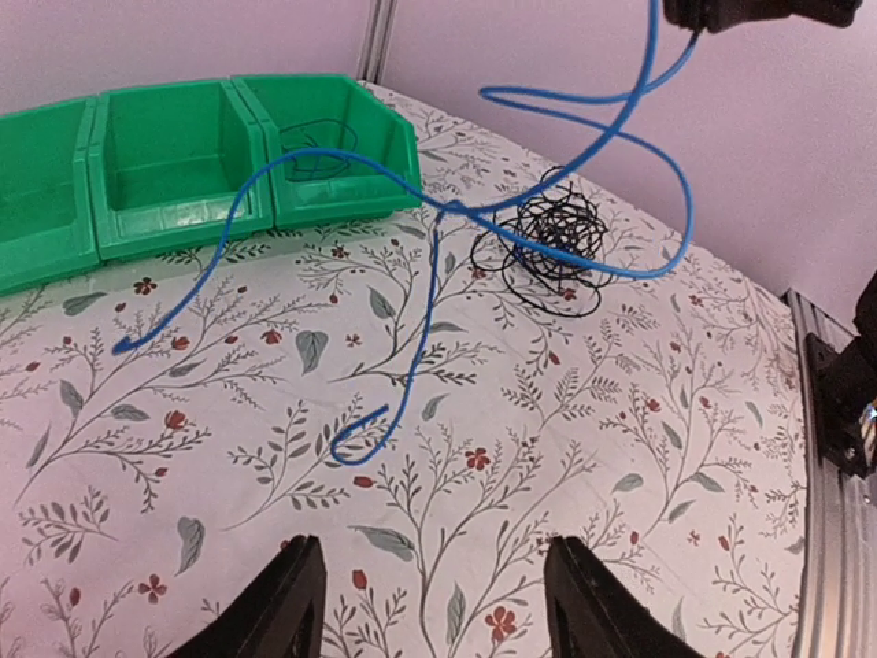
[request] distance left right from fingers to the green bin at pixel 47,232?
[reply] Close to 9.5 inches to the left.
[request] How far does the hand have to reach forward to get level with the green bin at pixel 47,232?
[reply] Roughly 6.2 inches.
